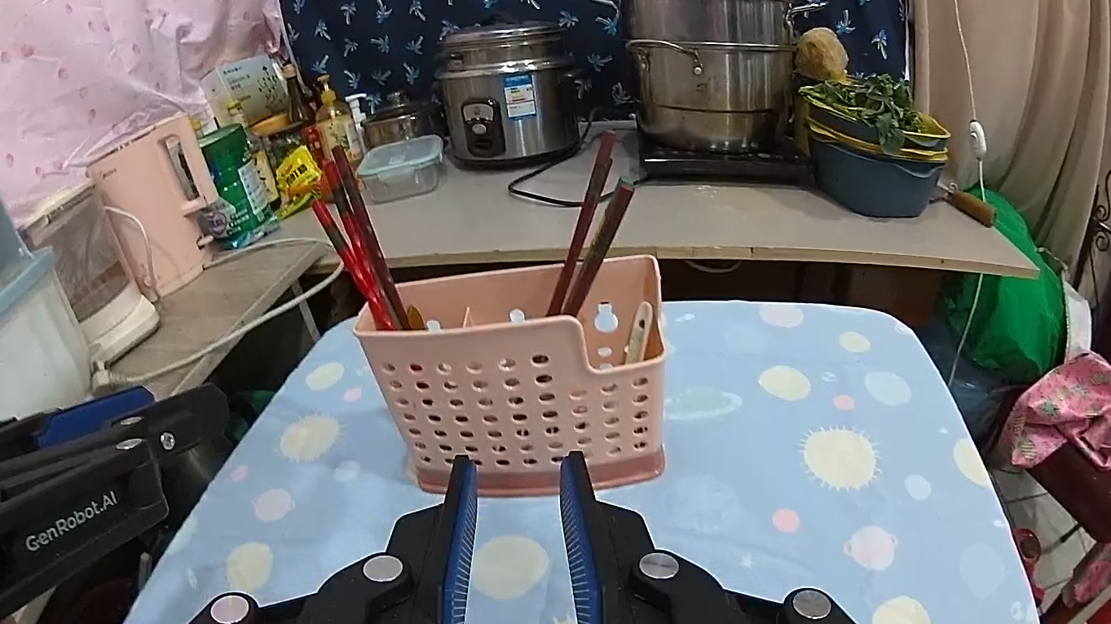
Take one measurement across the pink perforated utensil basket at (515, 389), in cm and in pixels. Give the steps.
Real span: about 17.8 cm
Edge pixels: (384, 396), (663, 367)
Span in pixels = sqrt((663 - 384)^2 + (396 - 367)^2) = 281 px
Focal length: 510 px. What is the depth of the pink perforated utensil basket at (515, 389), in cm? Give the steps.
Distance from the camera = focal length * real span / span in pixels = 510 * 17.8 / 281 = 32.3 cm
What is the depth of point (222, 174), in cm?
70.4
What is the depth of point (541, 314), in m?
0.343
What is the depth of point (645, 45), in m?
0.635
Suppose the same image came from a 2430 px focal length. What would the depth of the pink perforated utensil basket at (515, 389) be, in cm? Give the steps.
Distance from the camera = focal length * real span / span in pixels = 2430 * 17.8 / 281 = 153.9 cm
